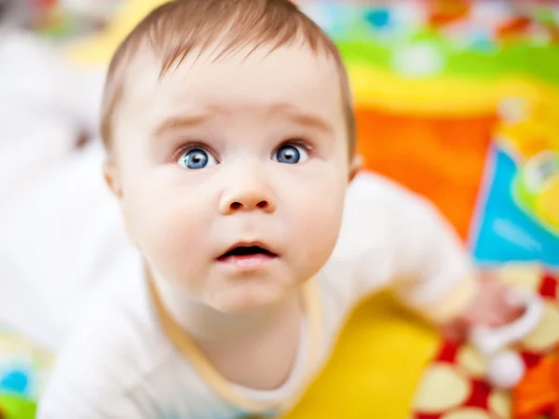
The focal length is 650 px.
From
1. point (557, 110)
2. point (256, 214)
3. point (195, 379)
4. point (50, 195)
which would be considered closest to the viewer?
point (256, 214)

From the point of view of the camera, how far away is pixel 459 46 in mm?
1196

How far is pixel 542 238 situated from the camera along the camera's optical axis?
0.87 m

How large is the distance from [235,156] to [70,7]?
1105 mm

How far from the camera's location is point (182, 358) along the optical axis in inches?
22.0

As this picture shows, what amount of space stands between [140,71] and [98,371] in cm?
26

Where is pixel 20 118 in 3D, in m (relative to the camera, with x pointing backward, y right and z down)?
(-1.01, -0.40, -0.14)

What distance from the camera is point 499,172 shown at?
966 millimetres

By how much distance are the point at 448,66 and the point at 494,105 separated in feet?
0.45

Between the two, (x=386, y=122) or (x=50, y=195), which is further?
(x=386, y=122)

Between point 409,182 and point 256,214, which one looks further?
point 409,182

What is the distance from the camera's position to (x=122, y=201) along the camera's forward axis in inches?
19.2

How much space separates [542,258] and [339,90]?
1.70 ft

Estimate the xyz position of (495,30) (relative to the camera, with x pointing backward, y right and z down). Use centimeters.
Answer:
(-122, 40, -34)

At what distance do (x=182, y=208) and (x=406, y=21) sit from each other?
38.6 inches

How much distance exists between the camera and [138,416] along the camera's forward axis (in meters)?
0.56

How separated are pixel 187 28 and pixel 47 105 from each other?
0.70 m

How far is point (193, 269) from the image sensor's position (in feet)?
1.36

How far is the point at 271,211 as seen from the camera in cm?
40

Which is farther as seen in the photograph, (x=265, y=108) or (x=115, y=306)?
(x=115, y=306)

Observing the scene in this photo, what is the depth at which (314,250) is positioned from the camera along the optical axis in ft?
1.40

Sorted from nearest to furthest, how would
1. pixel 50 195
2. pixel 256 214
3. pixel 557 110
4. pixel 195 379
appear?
pixel 256 214 → pixel 195 379 → pixel 50 195 → pixel 557 110

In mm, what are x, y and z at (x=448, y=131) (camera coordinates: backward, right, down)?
(-1034, 269, -124)
